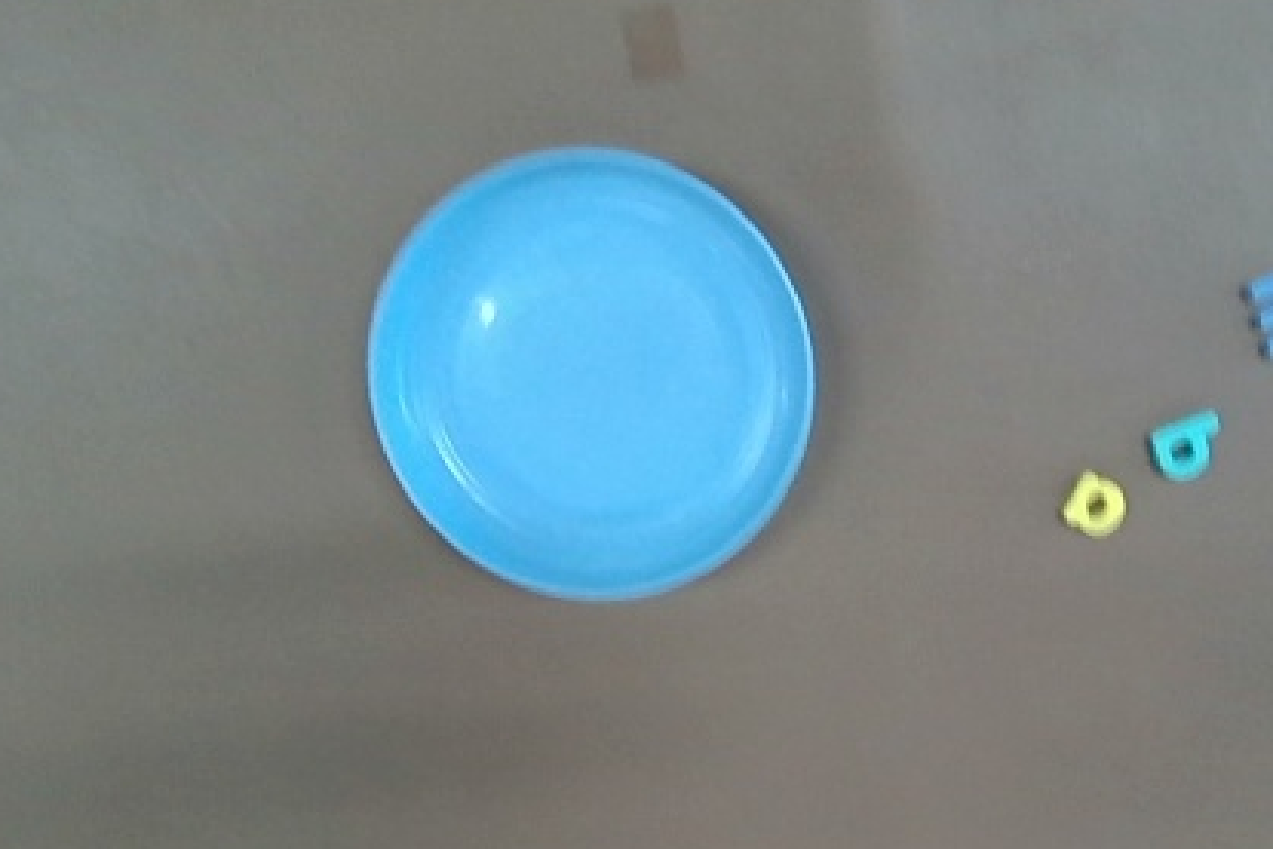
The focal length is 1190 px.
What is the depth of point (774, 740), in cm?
59.2
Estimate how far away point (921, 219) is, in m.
0.538
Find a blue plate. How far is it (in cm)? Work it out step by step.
Location: (590, 372)
Edge pixels: (592, 148), (592, 599)
Size in pixels = 599 - 148 = 451 px
Actual size ≈ 20.1 cm
Depth = focal length · actual size / size in pixels = 1190 · 20.1 / 451 = 53.0 cm
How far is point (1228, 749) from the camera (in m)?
0.595
